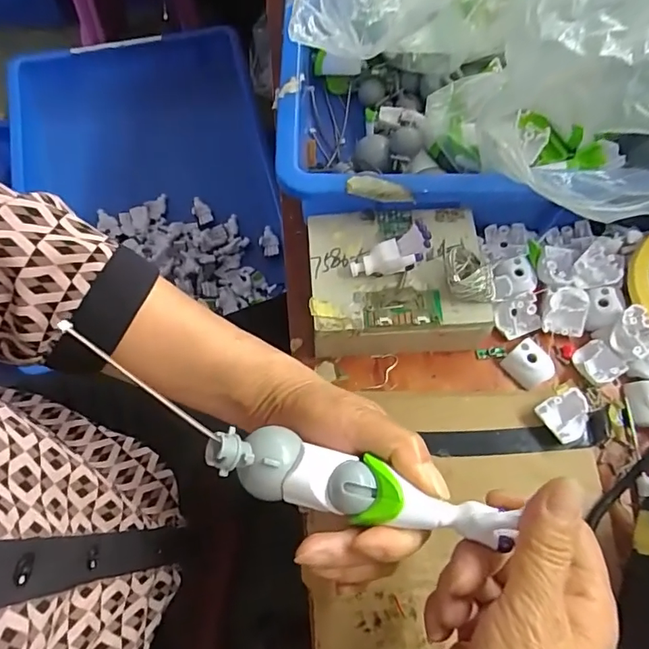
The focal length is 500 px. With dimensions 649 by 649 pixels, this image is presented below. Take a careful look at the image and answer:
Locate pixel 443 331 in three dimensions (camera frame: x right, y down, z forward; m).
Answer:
(0.081, 0.005, 0.342)

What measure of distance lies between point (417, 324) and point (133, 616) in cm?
24.5

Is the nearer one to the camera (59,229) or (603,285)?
(59,229)

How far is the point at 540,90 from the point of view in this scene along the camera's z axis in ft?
0.823

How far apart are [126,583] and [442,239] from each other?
299 millimetres

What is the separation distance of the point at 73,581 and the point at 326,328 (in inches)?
7.67

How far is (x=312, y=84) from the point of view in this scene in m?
0.471

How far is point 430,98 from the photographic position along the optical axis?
0.388m

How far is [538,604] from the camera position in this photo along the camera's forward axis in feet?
0.621

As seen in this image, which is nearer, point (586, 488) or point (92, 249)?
point (92, 249)

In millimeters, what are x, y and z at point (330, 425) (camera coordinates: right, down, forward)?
(3, 53, 261)

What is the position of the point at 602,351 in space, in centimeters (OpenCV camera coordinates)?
(20.1, 2.0, 36.2)

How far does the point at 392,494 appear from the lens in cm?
23.3

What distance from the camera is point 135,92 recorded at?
0.910 metres

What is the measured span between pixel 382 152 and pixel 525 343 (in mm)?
186

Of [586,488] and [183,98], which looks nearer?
[586,488]

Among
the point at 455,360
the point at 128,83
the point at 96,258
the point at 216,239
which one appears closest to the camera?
the point at 96,258

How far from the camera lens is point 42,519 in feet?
0.741

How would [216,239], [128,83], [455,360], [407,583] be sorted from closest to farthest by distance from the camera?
[407,583], [455,360], [216,239], [128,83]

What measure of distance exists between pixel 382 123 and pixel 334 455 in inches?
12.13

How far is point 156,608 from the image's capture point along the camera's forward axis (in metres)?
0.314

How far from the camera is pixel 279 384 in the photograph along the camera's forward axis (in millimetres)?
290

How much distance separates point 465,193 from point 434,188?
0.023m
